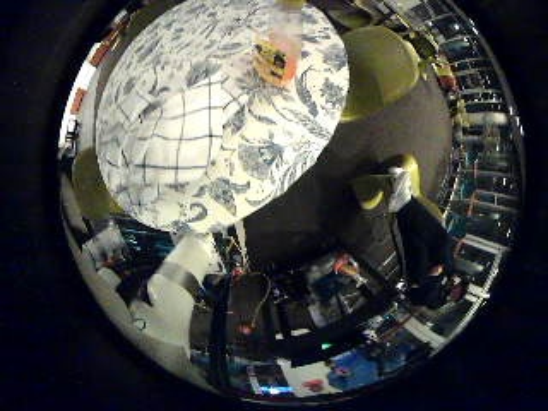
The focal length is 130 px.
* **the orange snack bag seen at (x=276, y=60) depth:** 16.9 centimeters
